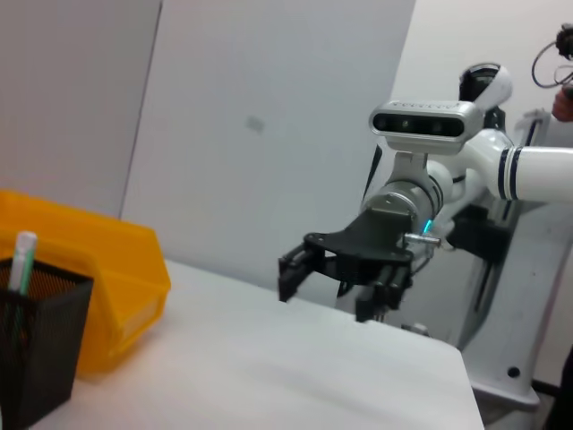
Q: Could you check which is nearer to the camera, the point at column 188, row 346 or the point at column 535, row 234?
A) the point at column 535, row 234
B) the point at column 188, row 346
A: B)
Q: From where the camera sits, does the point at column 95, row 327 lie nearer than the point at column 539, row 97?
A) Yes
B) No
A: A)
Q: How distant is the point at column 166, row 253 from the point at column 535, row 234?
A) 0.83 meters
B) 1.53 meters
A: B)
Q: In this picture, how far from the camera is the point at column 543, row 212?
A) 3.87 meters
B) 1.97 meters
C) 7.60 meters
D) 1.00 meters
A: B)
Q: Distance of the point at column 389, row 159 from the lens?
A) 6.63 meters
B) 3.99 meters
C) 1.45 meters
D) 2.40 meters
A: D)
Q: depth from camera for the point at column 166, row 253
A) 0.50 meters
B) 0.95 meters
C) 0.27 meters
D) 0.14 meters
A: B)
